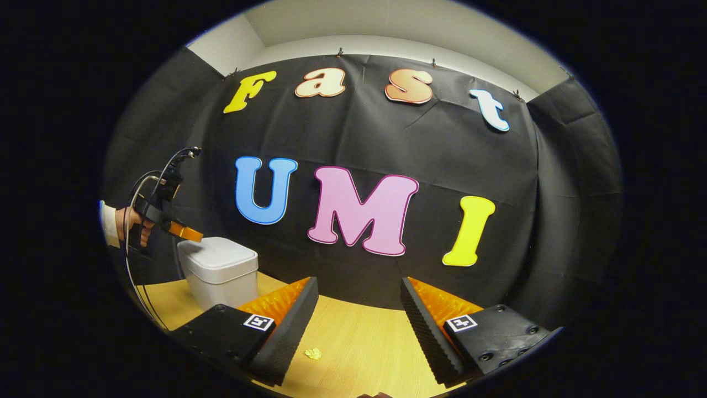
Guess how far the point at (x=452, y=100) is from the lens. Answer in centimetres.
53.8cm
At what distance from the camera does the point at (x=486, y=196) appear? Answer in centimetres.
49.7cm
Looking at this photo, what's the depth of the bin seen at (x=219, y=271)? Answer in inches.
11.2in
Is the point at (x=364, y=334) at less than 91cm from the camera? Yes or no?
yes
